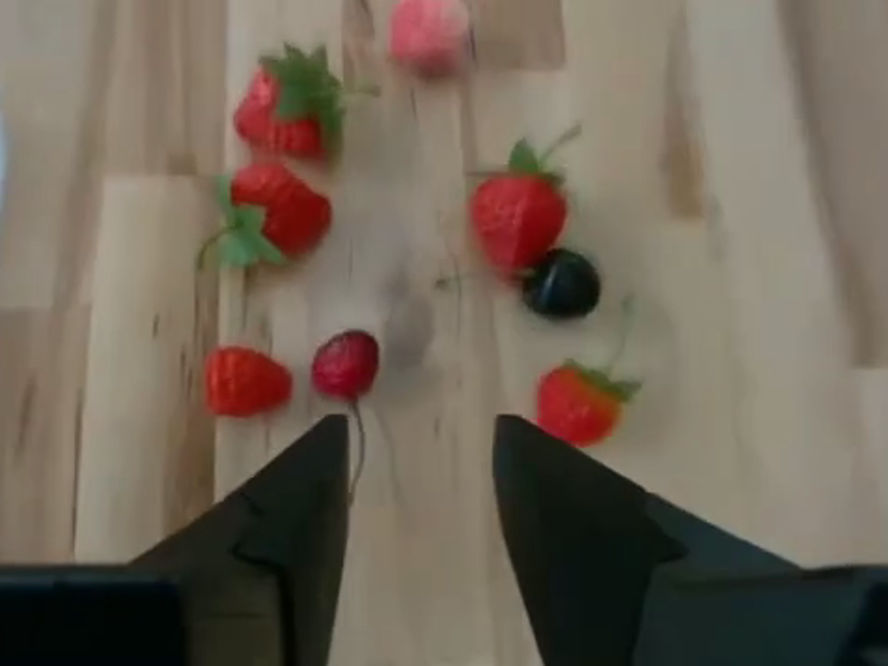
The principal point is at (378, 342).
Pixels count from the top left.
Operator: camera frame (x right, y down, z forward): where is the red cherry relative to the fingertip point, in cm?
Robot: [-2.1, -1.1, 8.7]
